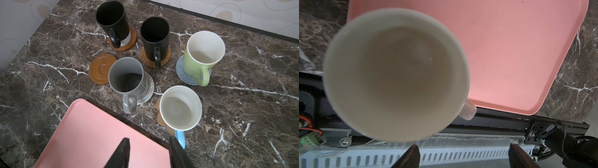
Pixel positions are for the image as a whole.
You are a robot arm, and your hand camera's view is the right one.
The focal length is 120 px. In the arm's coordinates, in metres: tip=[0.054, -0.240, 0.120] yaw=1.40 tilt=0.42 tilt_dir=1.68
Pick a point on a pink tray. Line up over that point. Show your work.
Pink tray: at (523, 43)
Where the gripper would land: (435, 95)
Error right in the image ≈ 0.176 m
Error up in the image ≈ 0.074 m
Image right, in the arm's axes = (cos(yaw), sin(yaw)) = (cos(1.40), sin(1.40)) = (0.170, 0.985)
Image up, in the arm's axes = (-sin(yaw), cos(yaw)) = (-0.985, 0.170)
Move = error right × image right + error up × image up = 0.176 × (0.170, 0.985) + 0.074 × (-0.985, 0.170) = (-0.043, 0.186) m
Target = tip + move = (0.054, -0.240) + (-0.043, 0.186) = (0.011, -0.054) m
Distance to move = √((-0.043)² + 0.186²) = 0.191 m
Lined up to begin with (within 0.02 m)? 0.191 ≥ 0.02, so no
